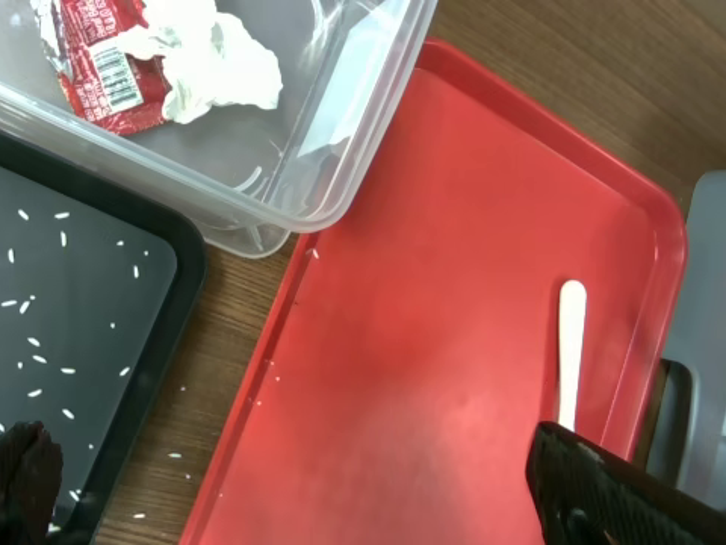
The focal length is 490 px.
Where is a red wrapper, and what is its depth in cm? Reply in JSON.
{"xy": [114, 88], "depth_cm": 24.3}
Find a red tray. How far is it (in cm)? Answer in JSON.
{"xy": [395, 398], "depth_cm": 31.1}
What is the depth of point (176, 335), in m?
0.254
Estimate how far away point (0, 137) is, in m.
0.221
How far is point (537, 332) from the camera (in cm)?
34.9
